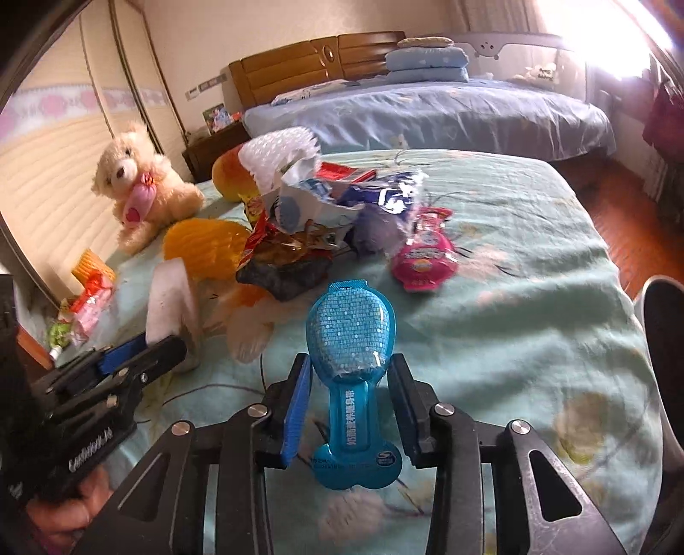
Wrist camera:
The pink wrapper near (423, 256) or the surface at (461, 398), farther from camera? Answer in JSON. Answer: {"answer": "pink wrapper near (423, 256)"}
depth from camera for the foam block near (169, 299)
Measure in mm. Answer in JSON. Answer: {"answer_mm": 150}
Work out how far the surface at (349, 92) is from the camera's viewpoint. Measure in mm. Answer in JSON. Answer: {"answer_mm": 1135}
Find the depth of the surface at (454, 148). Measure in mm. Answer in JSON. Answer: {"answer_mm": 502}
